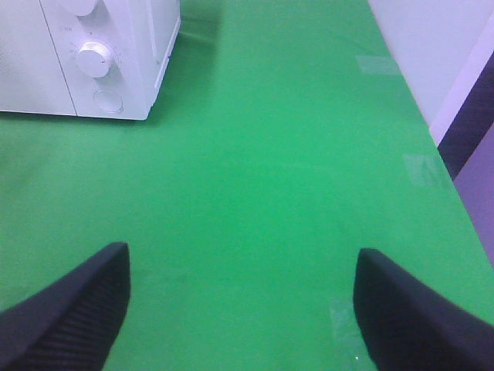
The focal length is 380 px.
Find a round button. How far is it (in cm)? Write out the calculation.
Location: (109, 100)
Endpoints: (94, 100), (121, 100)
Size in the image = 121 - 94 = 27 px
True size ≈ 3.3 cm
Depth = focal length × true size / size in the image = 380 × 3.3 / 27 = 46.4 cm
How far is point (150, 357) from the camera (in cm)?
32.9
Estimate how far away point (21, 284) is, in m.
0.365
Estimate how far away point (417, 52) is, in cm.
60.9
